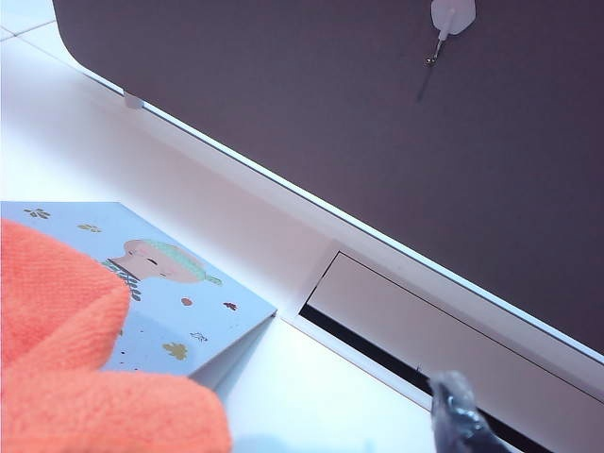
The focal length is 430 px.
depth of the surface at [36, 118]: 49.1 centimetres.
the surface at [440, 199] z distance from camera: 40.5 centimetres.
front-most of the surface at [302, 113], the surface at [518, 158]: The surface at [518, 158].
